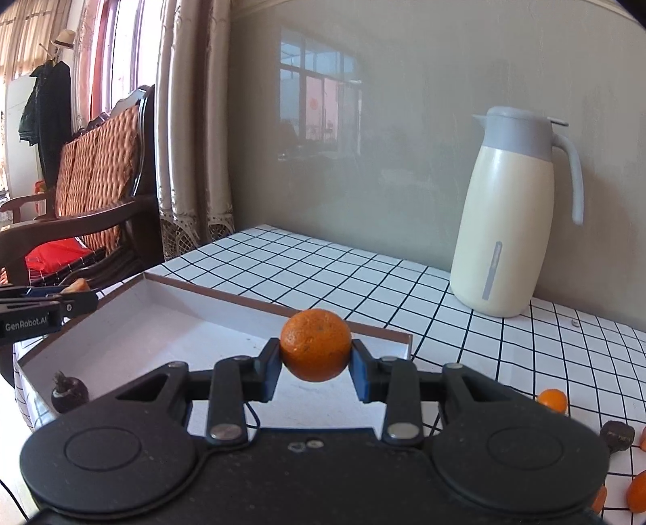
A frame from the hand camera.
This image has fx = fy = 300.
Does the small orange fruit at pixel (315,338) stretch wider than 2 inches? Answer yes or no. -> no
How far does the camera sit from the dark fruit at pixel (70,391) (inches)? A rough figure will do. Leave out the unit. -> 7
